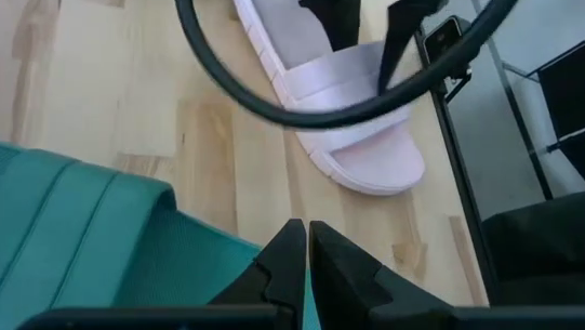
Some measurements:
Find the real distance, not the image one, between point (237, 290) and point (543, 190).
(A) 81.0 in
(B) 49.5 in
A
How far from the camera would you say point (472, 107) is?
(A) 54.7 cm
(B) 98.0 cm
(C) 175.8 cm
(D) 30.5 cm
C
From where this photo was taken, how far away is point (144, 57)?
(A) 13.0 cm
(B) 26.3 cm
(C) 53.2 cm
B
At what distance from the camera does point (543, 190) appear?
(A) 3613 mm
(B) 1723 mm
B
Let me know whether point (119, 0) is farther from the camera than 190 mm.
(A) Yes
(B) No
A
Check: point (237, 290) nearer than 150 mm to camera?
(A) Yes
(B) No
A
